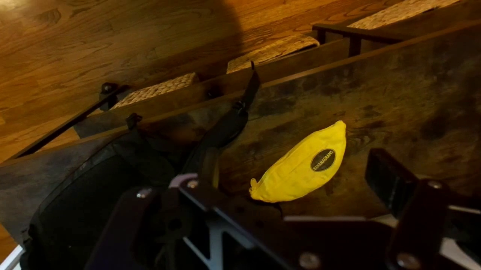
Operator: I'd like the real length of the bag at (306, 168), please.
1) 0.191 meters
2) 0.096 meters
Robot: 1
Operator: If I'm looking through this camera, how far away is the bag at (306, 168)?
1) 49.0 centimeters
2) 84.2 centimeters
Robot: 1
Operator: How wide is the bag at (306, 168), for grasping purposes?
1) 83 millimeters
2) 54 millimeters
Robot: 1
